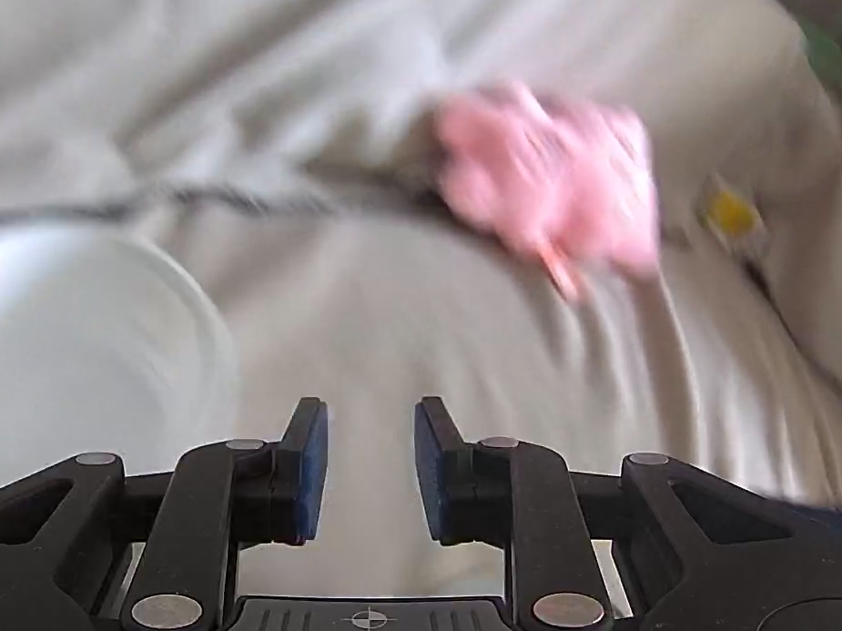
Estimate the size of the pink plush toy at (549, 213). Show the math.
Actual size ≈ 16.8 cm
Endpoints: (536, 96), (558, 288)
Size in pixels = √((558 − 536)² + (288 − 96)²) = 193 px
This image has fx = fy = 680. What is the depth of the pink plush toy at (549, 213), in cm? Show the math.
Distance = focal length × actual size / size in pixels = 680 × 16.8 / 193 = 59.2 cm
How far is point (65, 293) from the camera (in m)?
0.33
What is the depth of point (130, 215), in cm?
43.3
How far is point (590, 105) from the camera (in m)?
0.61
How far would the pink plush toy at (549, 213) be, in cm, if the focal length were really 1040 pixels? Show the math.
Distance = focal length × actual size / size in pixels = 1040 × 16.8 / 193 = 90.5 cm
